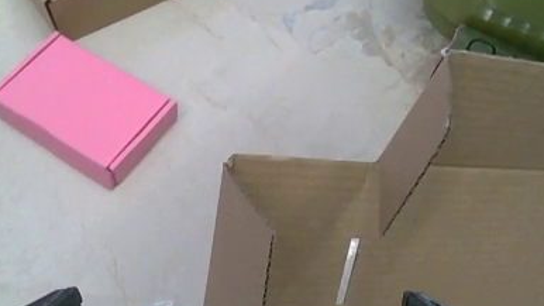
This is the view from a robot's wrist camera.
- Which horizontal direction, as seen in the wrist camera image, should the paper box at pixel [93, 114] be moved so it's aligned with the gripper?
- Right.
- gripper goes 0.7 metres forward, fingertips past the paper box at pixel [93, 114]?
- Yes.
